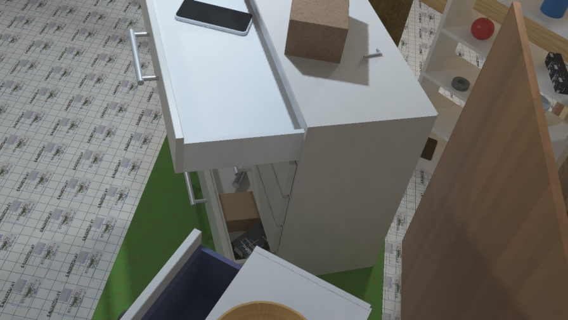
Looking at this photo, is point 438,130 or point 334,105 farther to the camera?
point 438,130

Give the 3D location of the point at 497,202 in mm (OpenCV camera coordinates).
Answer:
(504, 101, 1476)

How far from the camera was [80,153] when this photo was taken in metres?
2.532

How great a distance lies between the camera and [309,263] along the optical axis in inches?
47.65

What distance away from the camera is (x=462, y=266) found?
1643 mm

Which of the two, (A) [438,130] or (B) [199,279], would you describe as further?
(A) [438,130]

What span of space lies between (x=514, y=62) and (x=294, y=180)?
82.8cm

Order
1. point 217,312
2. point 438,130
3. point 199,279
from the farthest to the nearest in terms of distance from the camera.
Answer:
point 438,130, point 199,279, point 217,312

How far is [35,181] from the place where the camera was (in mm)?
2407

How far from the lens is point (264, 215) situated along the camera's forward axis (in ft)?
3.898

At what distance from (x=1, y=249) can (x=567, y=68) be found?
2110 mm

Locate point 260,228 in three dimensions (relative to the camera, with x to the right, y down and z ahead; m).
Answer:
(-0.046, 0.138, 1.254)

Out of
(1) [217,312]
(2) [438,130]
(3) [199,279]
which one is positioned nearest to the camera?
(1) [217,312]

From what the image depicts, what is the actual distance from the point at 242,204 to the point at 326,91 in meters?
0.391

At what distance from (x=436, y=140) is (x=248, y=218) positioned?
5.860ft

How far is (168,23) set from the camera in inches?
46.77

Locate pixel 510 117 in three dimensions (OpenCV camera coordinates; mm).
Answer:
(546, -101, 1508)

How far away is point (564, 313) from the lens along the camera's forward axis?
1.053 metres

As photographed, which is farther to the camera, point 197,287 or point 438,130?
point 438,130

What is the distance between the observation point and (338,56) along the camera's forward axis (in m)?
1.031

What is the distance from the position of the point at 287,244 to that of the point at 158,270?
26.5 cm

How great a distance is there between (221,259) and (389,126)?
328 millimetres

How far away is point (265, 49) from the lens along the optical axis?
3.851ft
